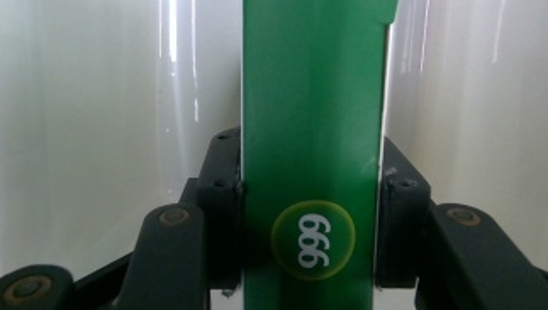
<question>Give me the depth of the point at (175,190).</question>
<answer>approx. 22.2 centimeters</answer>
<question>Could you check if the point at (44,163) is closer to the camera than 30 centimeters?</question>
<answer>yes</answer>
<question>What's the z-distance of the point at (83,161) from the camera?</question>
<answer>approx. 21.7 centimeters</answer>
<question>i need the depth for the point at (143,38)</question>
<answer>approx. 20.1 centimeters</answer>
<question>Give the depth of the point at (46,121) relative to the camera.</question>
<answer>approx. 21.2 centimeters</answer>
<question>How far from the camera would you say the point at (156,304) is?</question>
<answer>approx. 5.3 centimeters</answer>
